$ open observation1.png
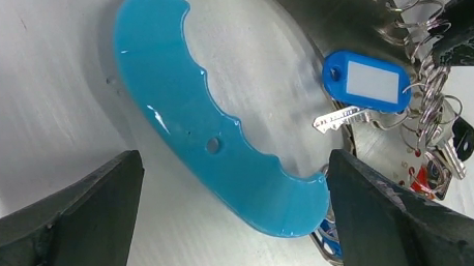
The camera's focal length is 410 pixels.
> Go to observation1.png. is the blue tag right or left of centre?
right
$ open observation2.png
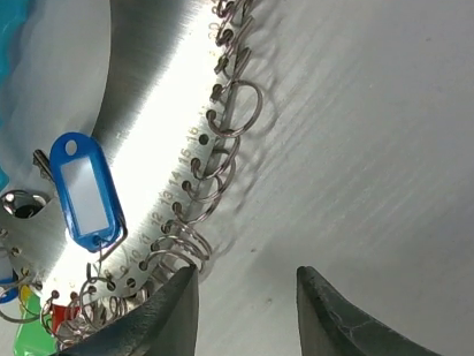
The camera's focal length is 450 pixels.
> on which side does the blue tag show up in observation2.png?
left
